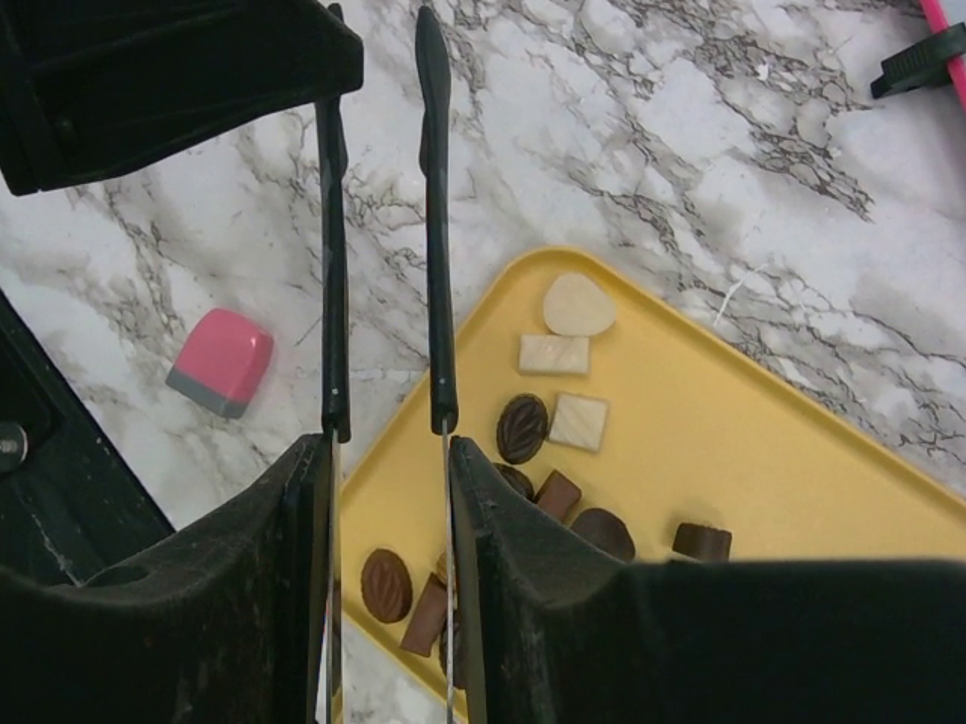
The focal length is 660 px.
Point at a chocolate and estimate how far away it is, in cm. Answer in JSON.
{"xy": [385, 576], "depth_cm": 32.6}
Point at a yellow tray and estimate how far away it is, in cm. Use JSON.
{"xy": [728, 456], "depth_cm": 31.2}
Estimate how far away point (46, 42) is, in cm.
12.0
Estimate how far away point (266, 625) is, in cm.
8.0
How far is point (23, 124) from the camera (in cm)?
12.0
